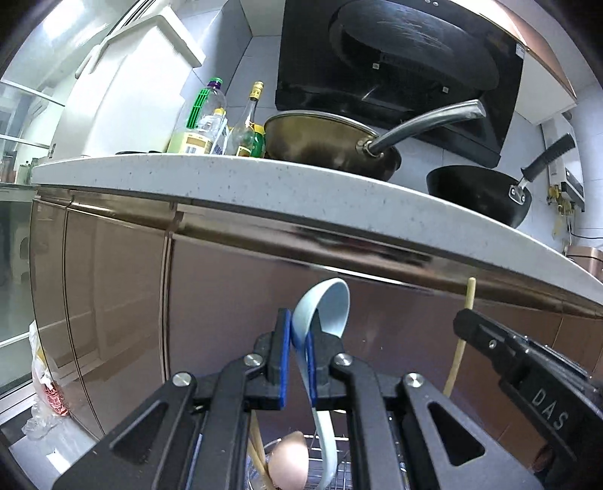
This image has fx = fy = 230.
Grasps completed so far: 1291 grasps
Estimate how far from the lens point (286,205) is. I need it in cm.

It's 18.8 centimeters away.

Report the depth value at the pale blue spoon near (324,309). I need it in cm.

It's 14.2 centimeters away.

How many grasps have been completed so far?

1291 grasps

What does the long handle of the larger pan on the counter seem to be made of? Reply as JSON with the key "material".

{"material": "metal"}

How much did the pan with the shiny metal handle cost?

The photo can't show that.

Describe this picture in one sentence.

A black gripper holds a pale blue ladle in a kitchen, in front of shiny brown cabinets and a counter with pans and bottles on it.

